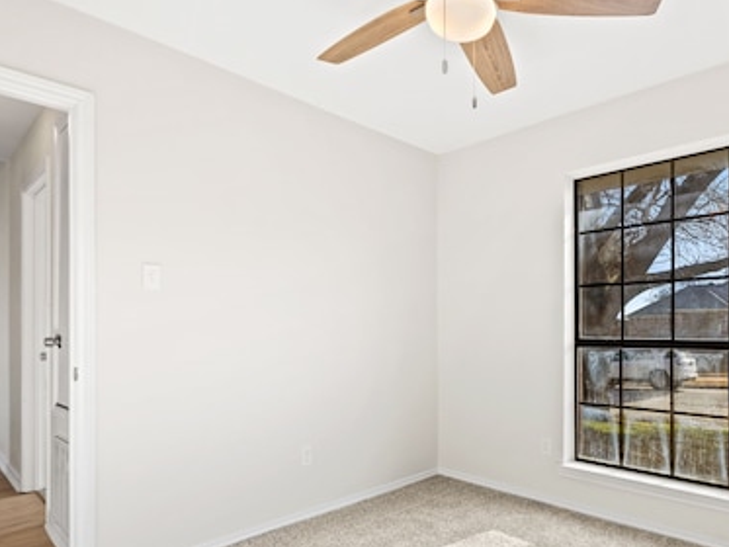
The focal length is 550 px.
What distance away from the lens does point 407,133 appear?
3858 mm

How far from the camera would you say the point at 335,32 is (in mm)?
2689

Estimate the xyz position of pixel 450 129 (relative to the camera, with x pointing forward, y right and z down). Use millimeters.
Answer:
(3735, 599, -951)

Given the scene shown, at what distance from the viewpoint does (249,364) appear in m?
3.12

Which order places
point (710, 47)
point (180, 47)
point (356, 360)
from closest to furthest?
point (710, 47), point (180, 47), point (356, 360)

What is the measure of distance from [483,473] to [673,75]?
2728 mm

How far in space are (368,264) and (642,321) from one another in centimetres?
177

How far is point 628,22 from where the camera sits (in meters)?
2.35

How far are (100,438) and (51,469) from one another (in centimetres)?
92

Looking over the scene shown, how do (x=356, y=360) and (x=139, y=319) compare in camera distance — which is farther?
(x=356, y=360)

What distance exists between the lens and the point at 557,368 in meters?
3.24

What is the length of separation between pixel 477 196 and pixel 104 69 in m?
2.24

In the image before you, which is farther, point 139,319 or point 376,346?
point 376,346

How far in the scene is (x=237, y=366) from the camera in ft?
10.1

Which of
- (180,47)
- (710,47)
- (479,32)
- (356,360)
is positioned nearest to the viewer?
(479,32)

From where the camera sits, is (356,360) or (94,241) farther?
(356,360)

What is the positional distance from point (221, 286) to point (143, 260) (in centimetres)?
39

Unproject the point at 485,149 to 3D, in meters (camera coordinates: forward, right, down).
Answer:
(3.85, 0.87, -0.86)

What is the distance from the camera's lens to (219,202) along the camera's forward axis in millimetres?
3082

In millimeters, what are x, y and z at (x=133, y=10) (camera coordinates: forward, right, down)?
(2686, -942, -1106)

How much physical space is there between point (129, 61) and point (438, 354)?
2.54 m

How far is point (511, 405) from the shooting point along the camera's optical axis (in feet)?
11.5

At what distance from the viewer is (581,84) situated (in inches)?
116
